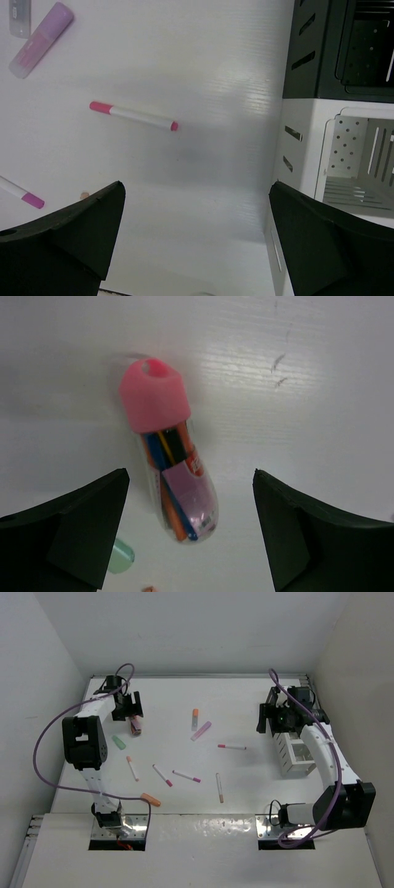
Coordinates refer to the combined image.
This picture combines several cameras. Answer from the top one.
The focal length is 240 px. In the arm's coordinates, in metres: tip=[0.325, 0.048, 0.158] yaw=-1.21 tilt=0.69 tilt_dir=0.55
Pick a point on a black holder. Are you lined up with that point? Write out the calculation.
Black holder: pixel (344, 49)
Going straight down, the gripper lands at: (219, 143)
Gap right in the picture ≈ 0.095 m
Gap up in the picture ≈ 0.086 m
Picture right, in the arm's axes = (cos(yaw), sin(yaw)) = (cos(-1.21), sin(-1.21)) = (0.353, -0.936)
Picture up, in the arm's axes = (-sin(yaw), cos(yaw)) = (0.936, 0.353)
Move = gap right × picture right + gap up × picture up = 0.095 × (0.353, -0.936) + 0.086 × (0.936, 0.353) = (0.114, -0.059) m
Target = tip + move = (0.325, 0.048) + (0.114, -0.059) = (0.439, -0.011) m
Distance to move = √(0.114² + (-0.059)²) = 0.128 m
Lined up (within 0.02 m)? 0.128 ≥ 0.02, so no
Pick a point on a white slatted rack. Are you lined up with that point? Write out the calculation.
White slatted rack: pixel (344, 154)
Going straight down, the gripper lands at: (219, 143)
Gap right in the picture ≈ 0.147 m
Gap up in the picture ≈ -0.007 m
Picture right, in the arm's axes = (cos(yaw), sin(yaw)) = (cos(-1.21), sin(-1.21)) = (0.353, -0.936)
Picture up, in the arm's axes = (-sin(yaw), cos(yaw)) = (0.936, 0.353)
Move = gap right × picture right + gap up × picture up = 0.147 × (0.353, -0.936) + (-0.007) × (0.936, 0.353) = (0.045, -0.140) m
Target = tip + move = (0.325, 0.048) + (0.045, -0.140) = (0.370, -0.092) m
Distance to move = √(0.045² + (-0.140)²) = 0.147 m
Lined up (within 0.02 m)? 0.147 ≥ 0.02, so no
